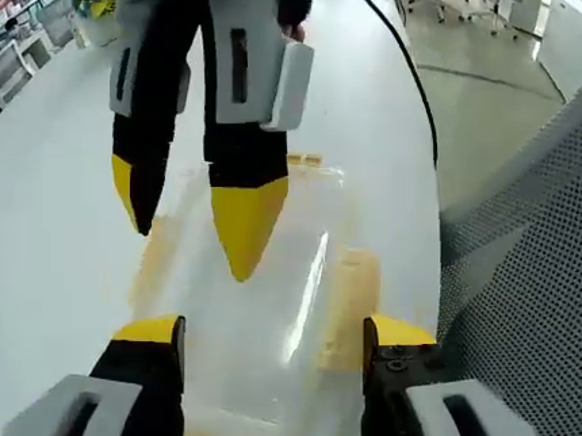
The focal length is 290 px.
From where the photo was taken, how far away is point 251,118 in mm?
87

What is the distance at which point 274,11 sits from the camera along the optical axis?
0.234 feet

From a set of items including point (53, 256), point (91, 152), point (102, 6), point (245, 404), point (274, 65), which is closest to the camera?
point (274, 65)

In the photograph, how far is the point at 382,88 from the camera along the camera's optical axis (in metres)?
0.31

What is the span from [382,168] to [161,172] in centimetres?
19.2

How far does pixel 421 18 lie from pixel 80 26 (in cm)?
288.9

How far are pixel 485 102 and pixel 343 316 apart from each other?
6.376 feet

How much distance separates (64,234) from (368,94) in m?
0.40

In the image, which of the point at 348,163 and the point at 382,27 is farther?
the point at 382,27

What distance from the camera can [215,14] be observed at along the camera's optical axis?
0.249 ft

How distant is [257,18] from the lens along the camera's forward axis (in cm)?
7.3

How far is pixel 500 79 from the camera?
1.56 m

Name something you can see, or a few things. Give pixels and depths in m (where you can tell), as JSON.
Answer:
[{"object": "clear plastic food container", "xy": [255, 317]}, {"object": "white round table", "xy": [38, 203], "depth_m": 0.292}, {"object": "grey mesh chair", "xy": [578, 257]}]

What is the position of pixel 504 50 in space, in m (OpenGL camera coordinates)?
(2.036, 1.464, -1.766)

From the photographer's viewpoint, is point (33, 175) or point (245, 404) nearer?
point (245, 404)

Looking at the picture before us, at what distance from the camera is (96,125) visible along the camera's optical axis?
0.36 m

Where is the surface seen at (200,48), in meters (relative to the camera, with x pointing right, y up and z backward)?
(-0.159, 0.299, -0.426)

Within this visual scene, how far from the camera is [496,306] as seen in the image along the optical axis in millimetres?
164
